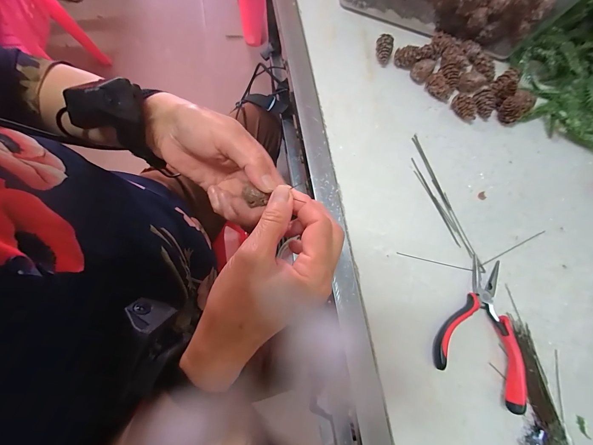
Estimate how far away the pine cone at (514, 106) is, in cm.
34.9
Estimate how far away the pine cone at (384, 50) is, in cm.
37.1
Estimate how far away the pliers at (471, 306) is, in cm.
28.7
